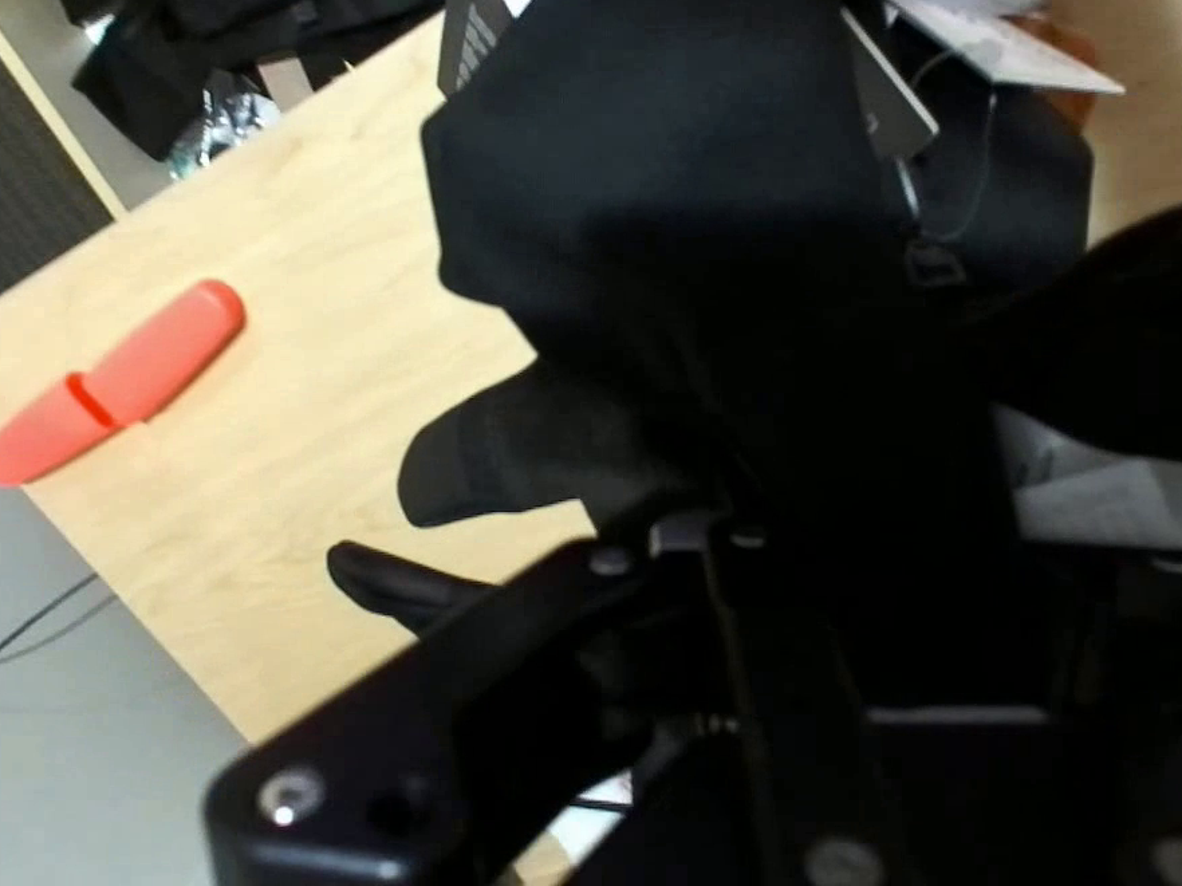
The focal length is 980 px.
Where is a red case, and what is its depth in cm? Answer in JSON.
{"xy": [160, 358], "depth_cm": 57.7}
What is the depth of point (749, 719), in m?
0.087
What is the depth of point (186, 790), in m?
1.430
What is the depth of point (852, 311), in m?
0.121
